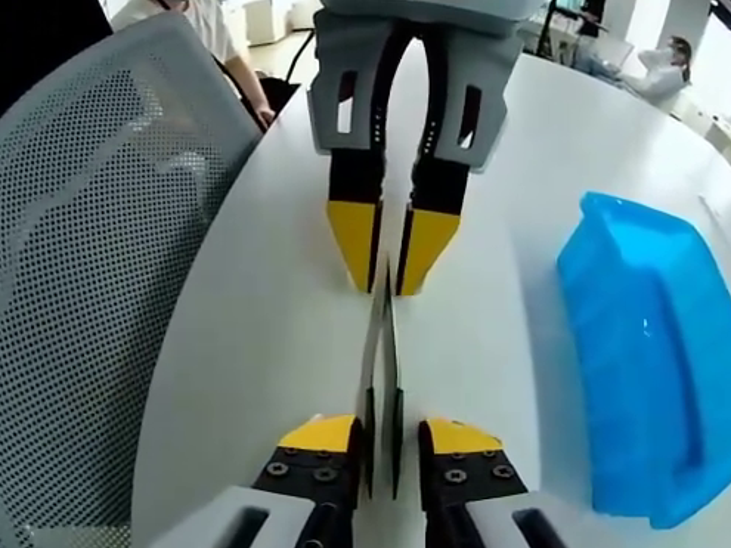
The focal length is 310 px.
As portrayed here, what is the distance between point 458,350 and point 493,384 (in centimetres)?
2.4

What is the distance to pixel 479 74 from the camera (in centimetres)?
9.8

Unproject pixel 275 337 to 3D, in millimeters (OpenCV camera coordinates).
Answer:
(-44, 30, 145)

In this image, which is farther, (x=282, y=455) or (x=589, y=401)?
(x=589, y=401)

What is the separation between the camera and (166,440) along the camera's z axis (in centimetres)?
11.2

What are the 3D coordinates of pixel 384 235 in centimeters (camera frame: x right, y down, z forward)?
(1.1, -2.2, 18.1)

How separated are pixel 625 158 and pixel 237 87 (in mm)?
877

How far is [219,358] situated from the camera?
5.45 inches

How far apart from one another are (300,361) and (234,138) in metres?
0.20

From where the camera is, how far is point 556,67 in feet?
1.59

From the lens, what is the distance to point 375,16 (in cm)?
9.0

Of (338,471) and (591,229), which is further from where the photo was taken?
(591,229)

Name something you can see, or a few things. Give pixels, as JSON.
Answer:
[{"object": "container", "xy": [663, 346]}]

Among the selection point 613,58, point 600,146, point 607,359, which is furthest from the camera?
point 613,58

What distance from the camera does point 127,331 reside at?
14.9cm

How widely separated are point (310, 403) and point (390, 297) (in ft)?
0.21

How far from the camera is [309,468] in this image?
74mm

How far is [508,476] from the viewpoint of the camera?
0.06m
